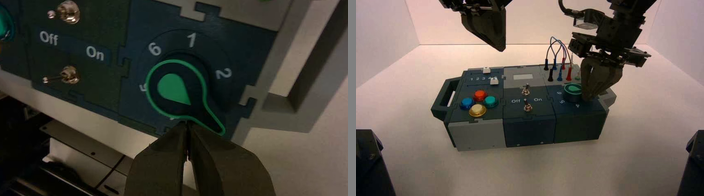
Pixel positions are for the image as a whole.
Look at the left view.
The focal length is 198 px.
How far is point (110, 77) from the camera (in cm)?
16.5
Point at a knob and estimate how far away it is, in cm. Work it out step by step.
Pixel: (175, 90)
Edge pixels: (156, 110), (208, 90)
Apparent span = sqrt((208 - 156)^2 + (110 - 90)^2) = 56 px
True span: about 3.9 cm
Distance from the camera = focal length * true span / apparent span = 198 * 3.9 / 56 = 13.8 cm
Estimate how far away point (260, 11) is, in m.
0.116
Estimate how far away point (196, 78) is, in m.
0.122
